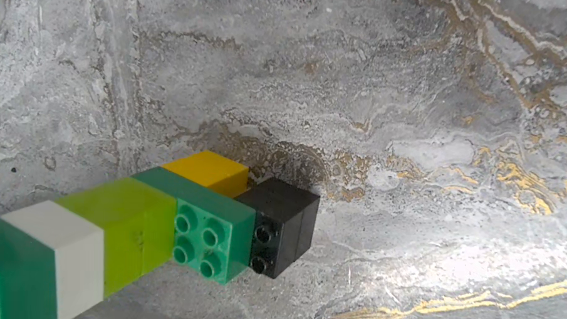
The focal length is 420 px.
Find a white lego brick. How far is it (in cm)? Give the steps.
Pixel: (45, 220)
Opposite edges: (41, 202), (94, 304)
Size in pixels = √((94 - 41)² + (304 - 202)²) = 115 px
True size ≈ 4.5 cm
Depth = focal length × true size / size in pixels = 420 × 4.5 / 115 = 16.4 cm
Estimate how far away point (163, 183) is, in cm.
20.9
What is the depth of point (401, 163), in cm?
21.0
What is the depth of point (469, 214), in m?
0.203
